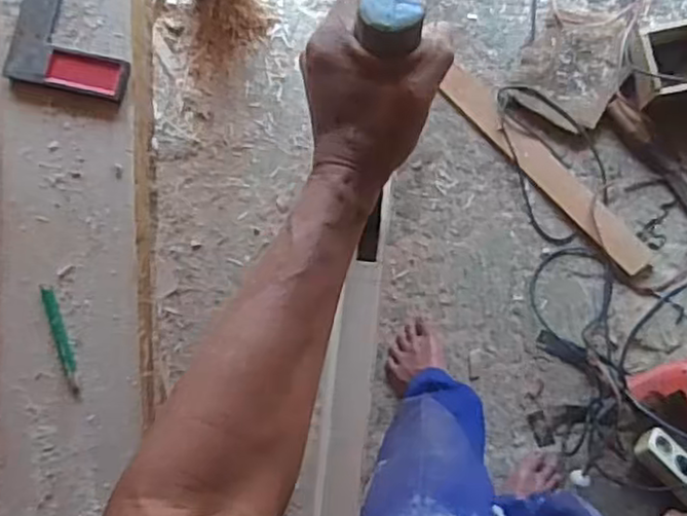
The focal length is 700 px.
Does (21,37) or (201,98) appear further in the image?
(201,98)

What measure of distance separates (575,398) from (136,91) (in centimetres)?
93.4

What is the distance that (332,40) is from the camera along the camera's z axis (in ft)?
1.350

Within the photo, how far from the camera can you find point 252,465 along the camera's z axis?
366 millimetres

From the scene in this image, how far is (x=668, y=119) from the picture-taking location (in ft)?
4.239

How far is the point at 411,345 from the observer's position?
130.0 cm

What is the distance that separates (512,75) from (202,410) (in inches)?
45.18

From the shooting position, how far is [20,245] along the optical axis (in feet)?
2.311

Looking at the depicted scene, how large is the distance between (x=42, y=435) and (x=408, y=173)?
0.860 m

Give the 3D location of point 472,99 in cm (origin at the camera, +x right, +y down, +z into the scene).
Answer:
(25.3, -31.0, 136.1)

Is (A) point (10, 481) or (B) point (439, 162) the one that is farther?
(B) point (439, 162)

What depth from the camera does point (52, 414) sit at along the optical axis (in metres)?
0.680

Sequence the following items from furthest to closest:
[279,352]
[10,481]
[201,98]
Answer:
1. [201,98]
2. [10,481]
3. [279,352]

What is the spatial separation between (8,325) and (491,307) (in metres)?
0.862

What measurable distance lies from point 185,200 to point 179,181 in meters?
0.040

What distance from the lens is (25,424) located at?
0.680 metres

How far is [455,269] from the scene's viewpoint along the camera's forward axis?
1330 millimetres

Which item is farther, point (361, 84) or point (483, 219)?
point (483, 219)

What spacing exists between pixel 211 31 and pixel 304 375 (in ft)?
3.731

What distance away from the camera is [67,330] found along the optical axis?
684 mm

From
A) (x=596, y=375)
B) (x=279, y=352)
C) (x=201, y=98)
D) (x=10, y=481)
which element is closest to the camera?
(x=279, y=352)

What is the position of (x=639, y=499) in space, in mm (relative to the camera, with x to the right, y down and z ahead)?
(519, 423, 1223)

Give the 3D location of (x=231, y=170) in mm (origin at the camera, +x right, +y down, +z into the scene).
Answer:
(-219, -173, 1384)
